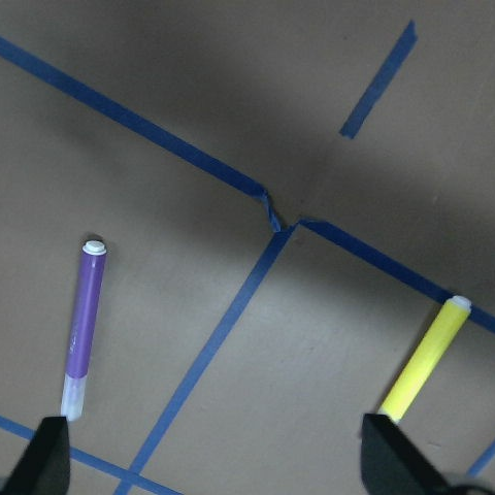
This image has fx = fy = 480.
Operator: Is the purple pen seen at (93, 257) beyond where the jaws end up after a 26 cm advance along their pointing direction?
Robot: No
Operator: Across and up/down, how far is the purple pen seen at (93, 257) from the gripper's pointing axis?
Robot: 6.8 cm to the left, 3.7 cm up
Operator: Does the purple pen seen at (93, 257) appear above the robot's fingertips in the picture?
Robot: Yes
